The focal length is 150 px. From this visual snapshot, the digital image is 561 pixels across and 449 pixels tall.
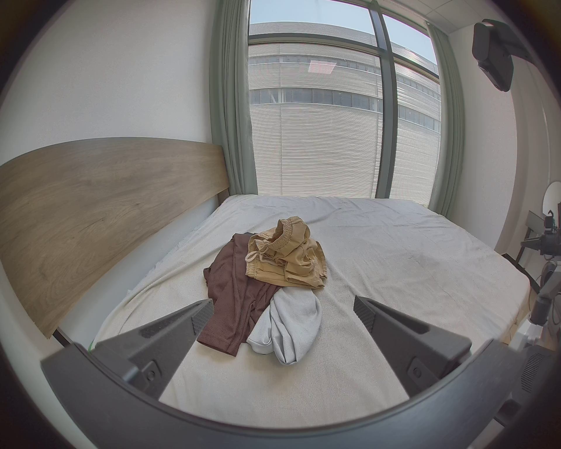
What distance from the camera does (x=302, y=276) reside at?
404 millimetres

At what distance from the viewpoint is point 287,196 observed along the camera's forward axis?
1.36 meters

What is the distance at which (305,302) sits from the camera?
347mm

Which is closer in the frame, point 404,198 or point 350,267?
point 350,267

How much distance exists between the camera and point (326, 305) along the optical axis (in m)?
0.36

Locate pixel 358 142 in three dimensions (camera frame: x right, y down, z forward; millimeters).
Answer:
(791, -837, 1319)

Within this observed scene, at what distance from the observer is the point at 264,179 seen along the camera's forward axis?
1.47m

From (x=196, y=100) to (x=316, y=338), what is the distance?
4.842ft

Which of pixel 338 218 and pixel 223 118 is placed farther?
pixel 223 118

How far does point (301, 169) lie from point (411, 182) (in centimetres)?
127.5

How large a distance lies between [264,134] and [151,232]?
4.168 feet

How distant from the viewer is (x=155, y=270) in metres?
0.43

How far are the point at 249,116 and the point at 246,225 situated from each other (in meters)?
0.98

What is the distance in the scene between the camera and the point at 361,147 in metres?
1.34

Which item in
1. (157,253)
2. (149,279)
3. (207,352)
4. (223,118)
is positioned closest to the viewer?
(207,352)

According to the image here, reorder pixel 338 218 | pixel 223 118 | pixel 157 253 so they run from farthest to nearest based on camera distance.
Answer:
1. pixel 223 118
2. pixel 338 218
3. pixel 157 253

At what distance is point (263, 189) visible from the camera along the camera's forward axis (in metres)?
1.51

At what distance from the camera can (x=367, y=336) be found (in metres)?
0.27

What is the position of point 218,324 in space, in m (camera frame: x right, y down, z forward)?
(-0.139, 0.221, 0.286)

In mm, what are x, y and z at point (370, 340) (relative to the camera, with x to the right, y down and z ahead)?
(201, 260, 257)

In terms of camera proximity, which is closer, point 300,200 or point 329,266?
point 329,266

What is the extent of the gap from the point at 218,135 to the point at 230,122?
16.2 centimetres

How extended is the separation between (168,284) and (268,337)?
370mm
